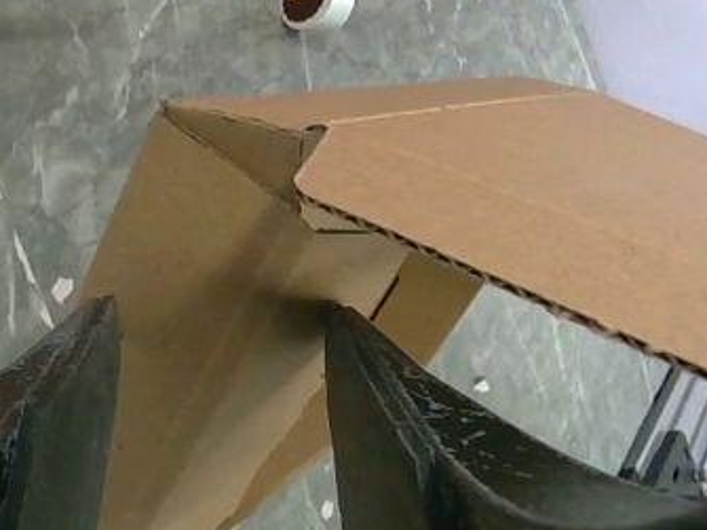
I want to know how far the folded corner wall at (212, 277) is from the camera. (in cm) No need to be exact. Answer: 14 centimetres.
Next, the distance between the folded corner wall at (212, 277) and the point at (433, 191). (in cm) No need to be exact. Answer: Around 4 centimetres.
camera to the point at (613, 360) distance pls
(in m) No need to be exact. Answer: 0.60 metres or so.
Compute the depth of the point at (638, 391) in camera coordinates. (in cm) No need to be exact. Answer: 62 centimetres or so.
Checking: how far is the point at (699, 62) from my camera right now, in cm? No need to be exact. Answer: 73 centimetres.
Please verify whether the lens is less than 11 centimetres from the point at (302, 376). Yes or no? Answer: No
